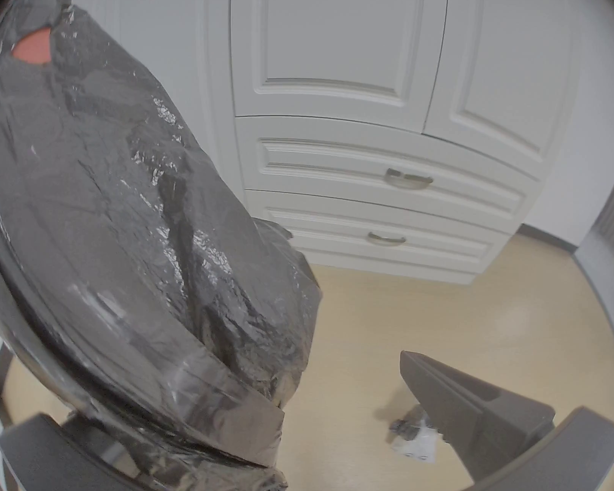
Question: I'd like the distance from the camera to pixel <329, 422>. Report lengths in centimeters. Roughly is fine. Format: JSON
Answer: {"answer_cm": 32}

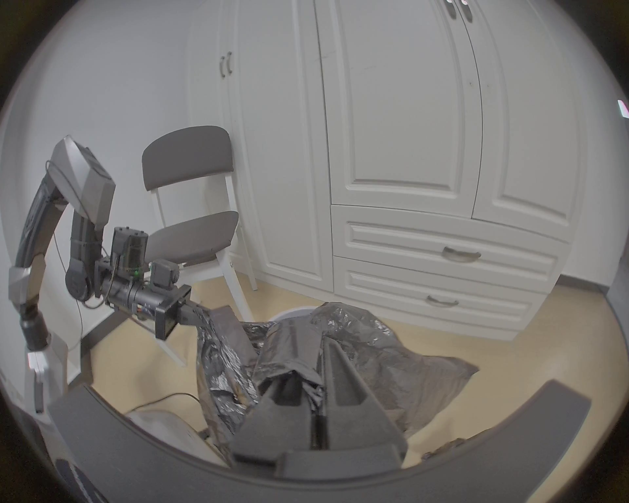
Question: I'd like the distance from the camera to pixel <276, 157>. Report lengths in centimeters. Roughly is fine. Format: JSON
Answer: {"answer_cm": 52}

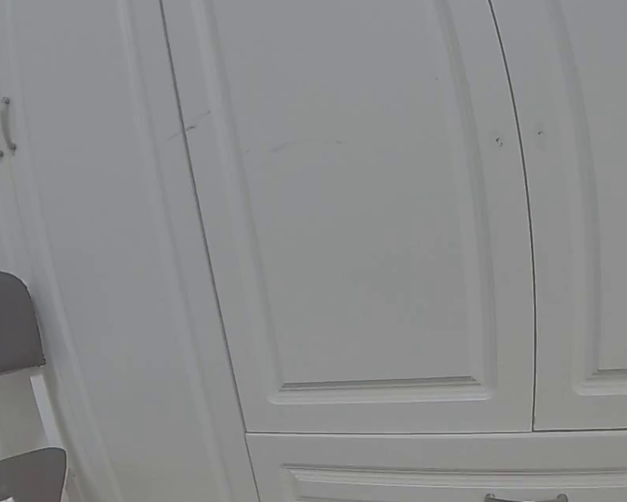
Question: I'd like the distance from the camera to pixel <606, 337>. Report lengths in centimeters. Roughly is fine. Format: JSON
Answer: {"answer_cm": 41}

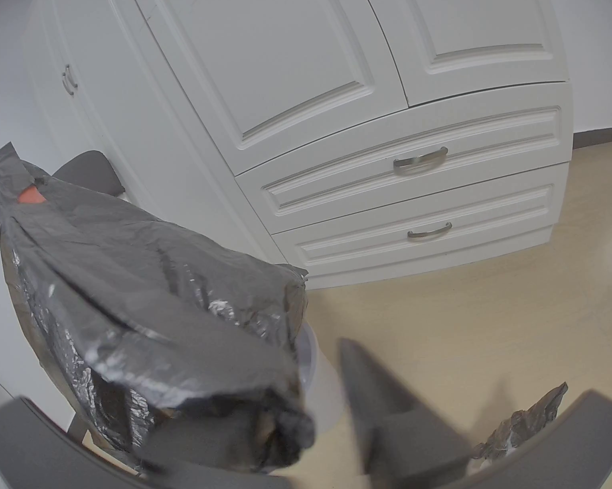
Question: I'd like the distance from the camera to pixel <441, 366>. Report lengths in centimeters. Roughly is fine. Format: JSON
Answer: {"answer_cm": 36}

